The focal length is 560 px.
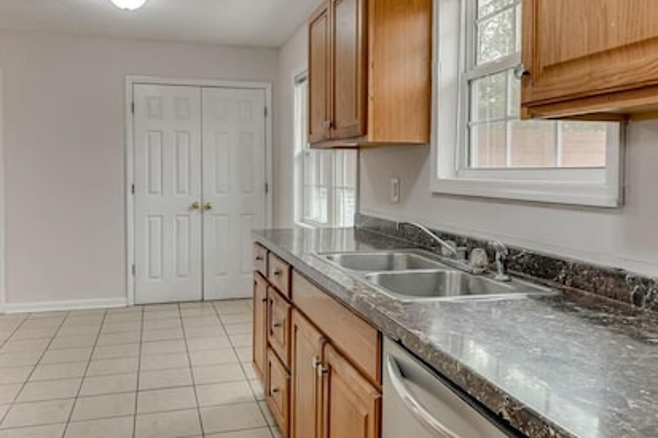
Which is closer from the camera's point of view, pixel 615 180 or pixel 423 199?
pixel 615 180

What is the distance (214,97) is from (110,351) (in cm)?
249

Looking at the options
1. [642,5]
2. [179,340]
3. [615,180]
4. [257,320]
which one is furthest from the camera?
[179,340]

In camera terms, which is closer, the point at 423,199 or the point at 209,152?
the point at 423,199

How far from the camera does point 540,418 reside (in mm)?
793

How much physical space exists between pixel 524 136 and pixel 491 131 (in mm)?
223

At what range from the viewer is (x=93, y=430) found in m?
2.76

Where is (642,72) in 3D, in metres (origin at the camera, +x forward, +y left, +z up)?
(0.99, -0.57, 0.27)

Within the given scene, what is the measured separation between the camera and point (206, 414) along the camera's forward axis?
9.55 ft

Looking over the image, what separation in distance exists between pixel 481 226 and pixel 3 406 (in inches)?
103

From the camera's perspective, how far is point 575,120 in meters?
1.39

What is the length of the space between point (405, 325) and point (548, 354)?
0.31 meters

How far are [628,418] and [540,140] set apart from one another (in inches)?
52.7

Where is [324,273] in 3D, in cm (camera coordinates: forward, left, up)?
(183, 1, -17)

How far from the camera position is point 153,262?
5.28 metres

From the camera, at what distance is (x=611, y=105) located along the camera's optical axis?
43.9 inches

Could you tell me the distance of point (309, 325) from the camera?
2.06 m

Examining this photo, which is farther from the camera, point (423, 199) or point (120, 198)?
point (120, 198)

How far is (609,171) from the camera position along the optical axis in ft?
4.86

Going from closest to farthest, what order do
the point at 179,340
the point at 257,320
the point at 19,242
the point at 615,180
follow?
1. the point at 615,180
2. the point at 257,320
3. the point at 179,340
4. the point at 19,242

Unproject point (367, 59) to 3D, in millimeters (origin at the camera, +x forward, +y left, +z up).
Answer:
(2355, -164, 684)

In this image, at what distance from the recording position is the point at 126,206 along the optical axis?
16.9 ft

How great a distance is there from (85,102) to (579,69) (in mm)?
4752
